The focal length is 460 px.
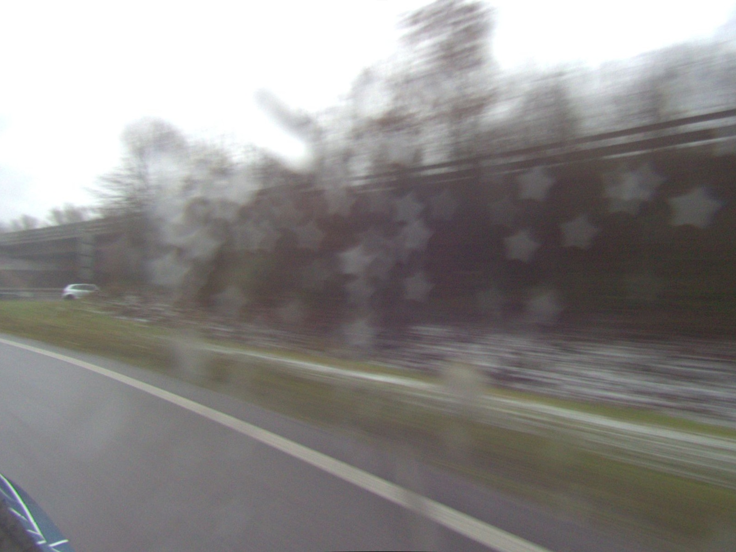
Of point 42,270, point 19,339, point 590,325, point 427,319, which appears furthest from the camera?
point 42,270

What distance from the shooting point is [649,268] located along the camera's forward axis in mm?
9358

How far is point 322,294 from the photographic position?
14629 millimetres

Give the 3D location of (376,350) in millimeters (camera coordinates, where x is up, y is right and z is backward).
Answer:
(-1712, 225, -10847)

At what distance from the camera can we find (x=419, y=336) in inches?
424

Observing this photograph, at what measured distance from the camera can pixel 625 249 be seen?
29.4 ft

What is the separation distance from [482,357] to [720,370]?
3921 mm

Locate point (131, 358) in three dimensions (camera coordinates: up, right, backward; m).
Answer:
(-1.64, -4.83, -9.60)

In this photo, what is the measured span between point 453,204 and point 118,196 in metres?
18.9

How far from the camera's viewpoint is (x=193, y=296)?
19293 mm

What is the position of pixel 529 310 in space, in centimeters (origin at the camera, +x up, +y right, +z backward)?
(-73, 356, -995)

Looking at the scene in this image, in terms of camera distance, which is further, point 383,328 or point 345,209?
point 345,209

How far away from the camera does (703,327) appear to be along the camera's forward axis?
24.4 ft

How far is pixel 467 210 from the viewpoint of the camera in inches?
449

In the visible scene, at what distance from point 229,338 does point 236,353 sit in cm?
175

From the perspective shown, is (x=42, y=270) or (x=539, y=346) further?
(x=42, y=270)

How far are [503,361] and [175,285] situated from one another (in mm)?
16608

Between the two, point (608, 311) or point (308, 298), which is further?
point (308, 298)

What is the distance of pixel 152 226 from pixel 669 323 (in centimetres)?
2236

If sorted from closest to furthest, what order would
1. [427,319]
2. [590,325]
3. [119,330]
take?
[590,325], [427,319], [119,330]

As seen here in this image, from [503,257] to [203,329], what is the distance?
10.4 meters

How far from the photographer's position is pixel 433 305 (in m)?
11.8

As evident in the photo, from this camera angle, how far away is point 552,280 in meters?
10.7
